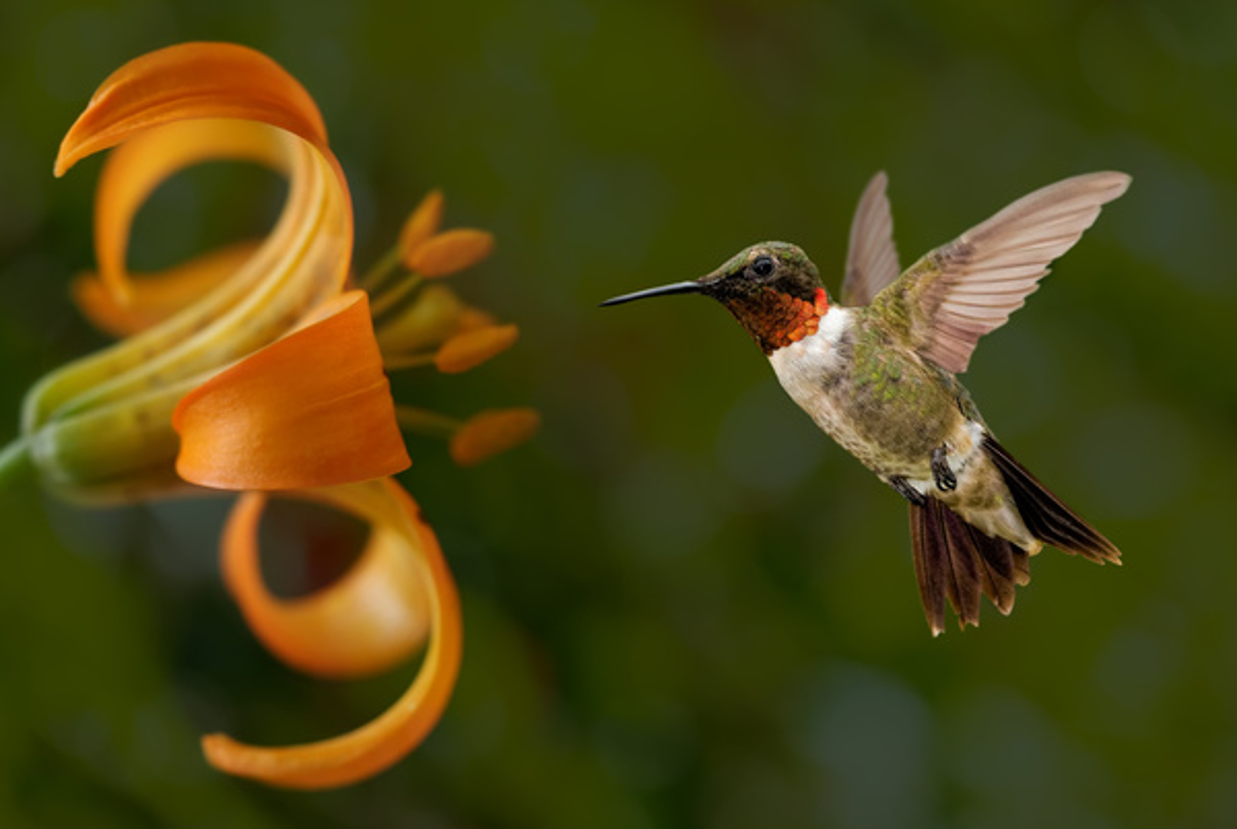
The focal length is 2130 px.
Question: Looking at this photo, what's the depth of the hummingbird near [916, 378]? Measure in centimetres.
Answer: about 34.2 cm

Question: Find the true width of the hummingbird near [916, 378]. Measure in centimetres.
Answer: about 6.8 cm

